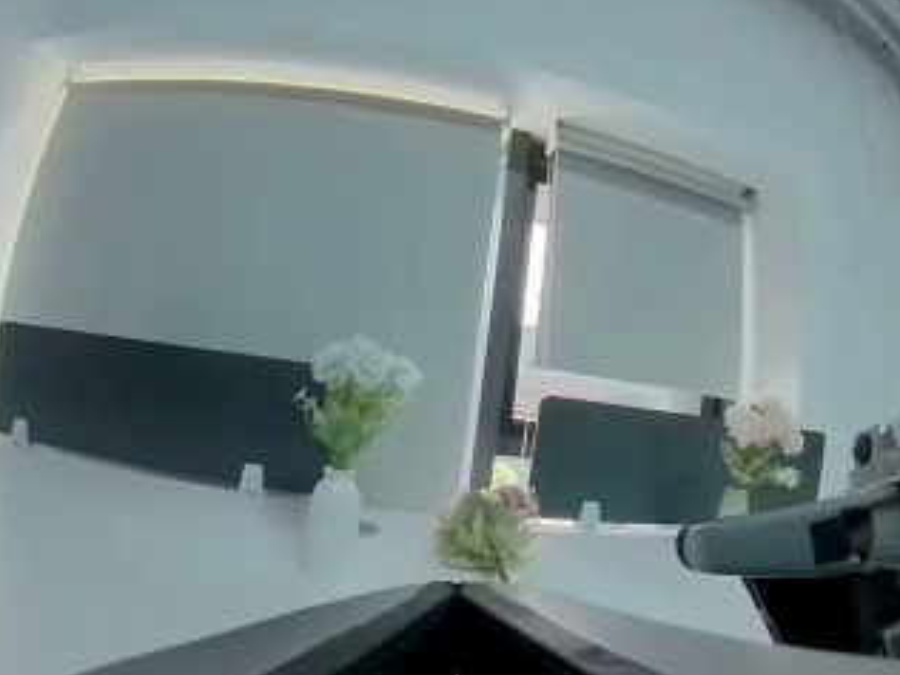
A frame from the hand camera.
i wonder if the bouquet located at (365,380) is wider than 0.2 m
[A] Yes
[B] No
[B]
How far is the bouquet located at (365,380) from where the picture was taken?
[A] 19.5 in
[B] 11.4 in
[A]
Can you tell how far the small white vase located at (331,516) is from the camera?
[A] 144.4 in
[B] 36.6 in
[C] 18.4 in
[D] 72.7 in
[C]
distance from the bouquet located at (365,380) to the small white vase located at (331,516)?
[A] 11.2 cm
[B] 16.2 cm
[B]
